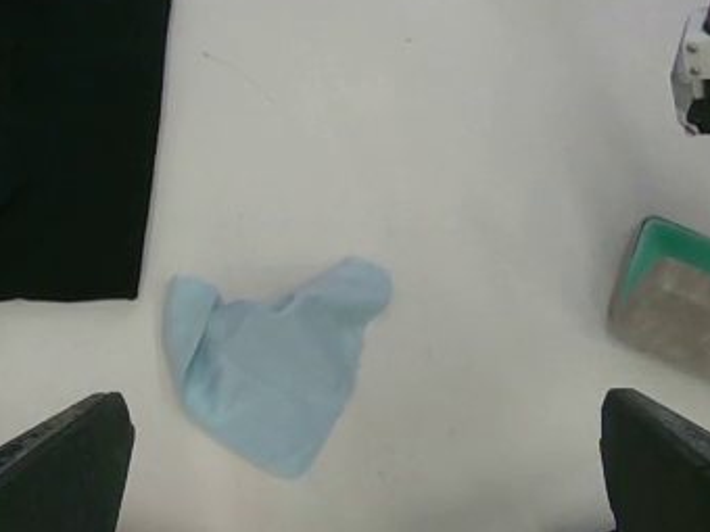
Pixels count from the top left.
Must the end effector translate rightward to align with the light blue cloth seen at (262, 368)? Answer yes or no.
no
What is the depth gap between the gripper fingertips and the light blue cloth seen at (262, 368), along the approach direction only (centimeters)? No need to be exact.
Estimated 16 cm.
